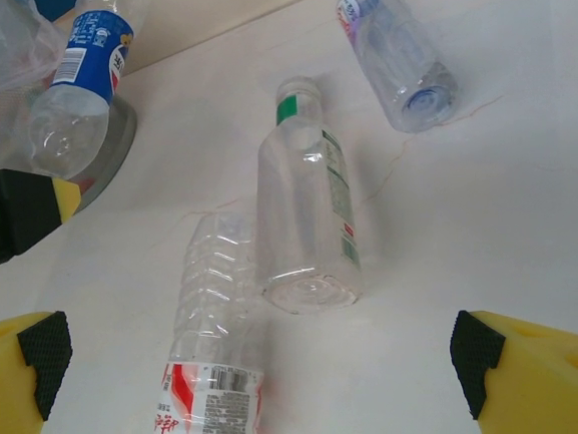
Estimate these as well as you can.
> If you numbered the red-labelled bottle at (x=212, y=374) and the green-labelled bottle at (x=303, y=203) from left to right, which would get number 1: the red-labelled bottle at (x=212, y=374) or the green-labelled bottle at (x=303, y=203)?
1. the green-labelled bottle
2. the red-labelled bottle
2
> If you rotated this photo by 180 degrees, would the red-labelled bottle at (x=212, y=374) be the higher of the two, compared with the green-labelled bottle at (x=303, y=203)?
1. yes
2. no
1
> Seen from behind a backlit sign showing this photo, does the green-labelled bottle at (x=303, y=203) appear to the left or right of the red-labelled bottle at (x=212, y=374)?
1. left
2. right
1
